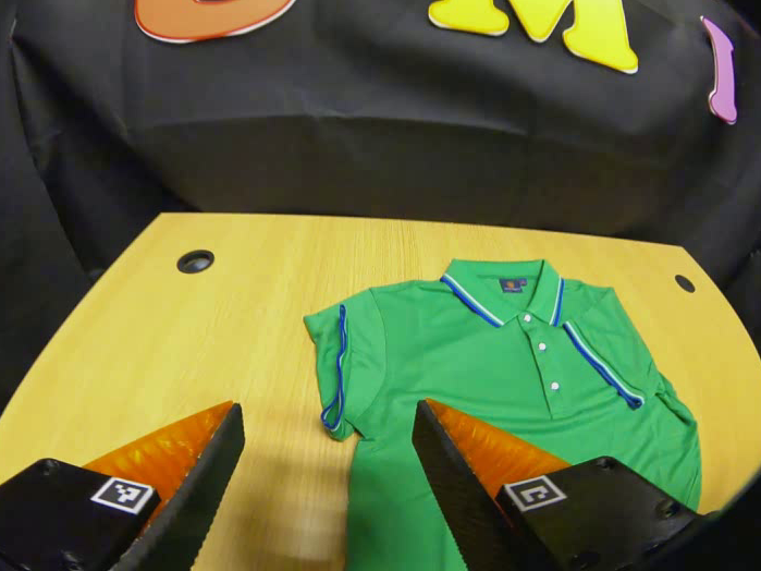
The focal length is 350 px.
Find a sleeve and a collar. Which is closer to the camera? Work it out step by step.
Sleeve: at (343, 327), depth ≈ 33.2 cm
Collar: at (464, 272), depth ≈ 40.1 cm
Depths: 33.2 < 40.1
Answer: sleeve
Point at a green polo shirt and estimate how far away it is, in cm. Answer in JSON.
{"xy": [507, 340], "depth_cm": 32.1}
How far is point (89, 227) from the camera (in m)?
0.553
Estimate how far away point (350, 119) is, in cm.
42.4
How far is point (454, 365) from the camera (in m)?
0.301
